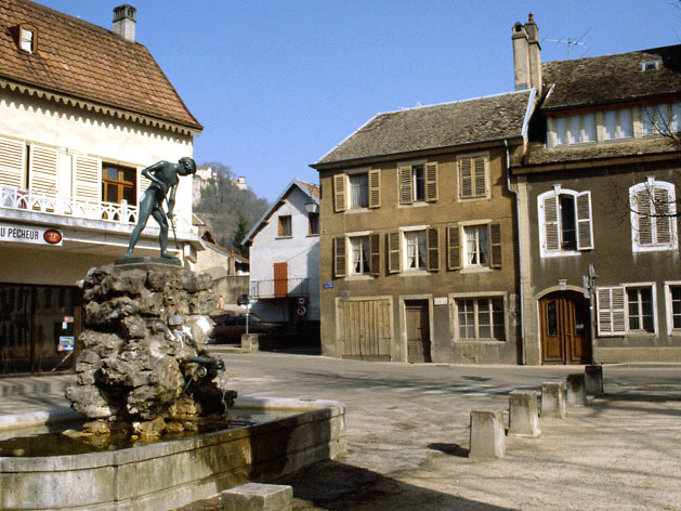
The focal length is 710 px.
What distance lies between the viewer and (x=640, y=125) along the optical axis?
25267 millimetres

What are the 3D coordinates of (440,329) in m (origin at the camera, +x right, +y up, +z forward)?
(3.88, -2.88, 27.53)

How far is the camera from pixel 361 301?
95.8 feet

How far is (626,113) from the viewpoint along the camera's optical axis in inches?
1005

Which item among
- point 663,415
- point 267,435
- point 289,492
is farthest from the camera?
point 663,415

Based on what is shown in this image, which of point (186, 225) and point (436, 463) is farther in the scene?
point (186, 225)

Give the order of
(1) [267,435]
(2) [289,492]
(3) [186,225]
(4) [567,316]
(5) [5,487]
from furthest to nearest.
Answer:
(4) [567,316] → (3) [186,225] → (1) [267,435] → (5) [5,487] → (2) [289,492]

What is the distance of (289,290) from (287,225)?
12.5ft

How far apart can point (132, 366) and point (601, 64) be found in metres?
27.3

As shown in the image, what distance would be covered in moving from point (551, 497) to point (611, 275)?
64.7 feet

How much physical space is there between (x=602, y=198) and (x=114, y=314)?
21223 millimetres

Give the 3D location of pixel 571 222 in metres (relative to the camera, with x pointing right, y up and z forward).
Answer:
(8.49, 1.22, 25.96)

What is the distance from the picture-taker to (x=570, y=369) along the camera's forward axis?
23.5m

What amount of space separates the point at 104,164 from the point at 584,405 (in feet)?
48.2

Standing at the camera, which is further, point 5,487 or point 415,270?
point 415,270

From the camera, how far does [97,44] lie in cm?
2216

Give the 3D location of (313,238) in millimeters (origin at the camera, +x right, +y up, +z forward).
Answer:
(-1515, 942, 39919)

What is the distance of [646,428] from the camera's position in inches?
404

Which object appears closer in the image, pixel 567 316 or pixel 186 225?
pixel 186 225

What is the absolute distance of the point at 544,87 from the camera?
30.2 meters

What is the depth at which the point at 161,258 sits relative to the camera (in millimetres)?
8668

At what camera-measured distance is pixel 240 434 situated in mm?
7172

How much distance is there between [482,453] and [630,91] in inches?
836
